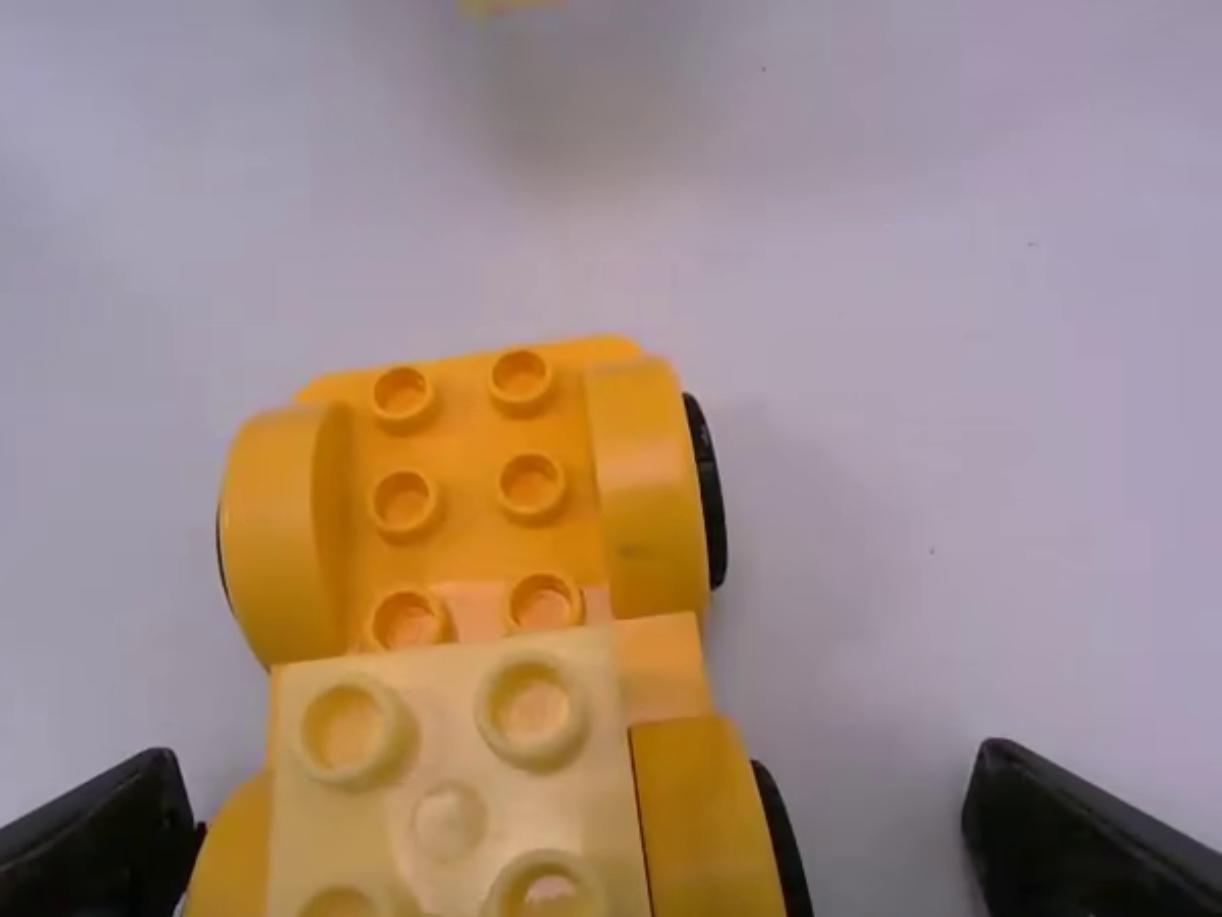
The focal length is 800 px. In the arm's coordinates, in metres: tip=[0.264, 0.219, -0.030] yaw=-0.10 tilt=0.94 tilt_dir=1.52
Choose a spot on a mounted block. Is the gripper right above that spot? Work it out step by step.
Mounted block: at (447, 818)
Spot straight below the gripper: (578, 791)
Offset right in the picture ~ -0.008 m
Offset up in the picture ~ -0.006 m
Picture right, in the arm's axes = (cos(yaw), sin(yaw)) = (cos(-0.10), sin(-0.10)) = (0.995, -0.100)
Picture up, in the arm's axes = (-sin(yaw), cos(yaw)) = (0.100, 0.995)
Move = offset right * picture right + offset up * picture up = -0.008 * (0.995, -0.100) + (-0.006) * (0.100, 0.995) = (-0.009, -0.005) m
Target = tip + move = (0.264, 0.219) + (-0.009, -0.005) = (0.255, 0.214) m
Distance to move = sqrt((-0.009)**2 + (-0.005)**2) = 0.010 m
Lined up (within 0.02 m)? 0.010 < 0.02, so yes
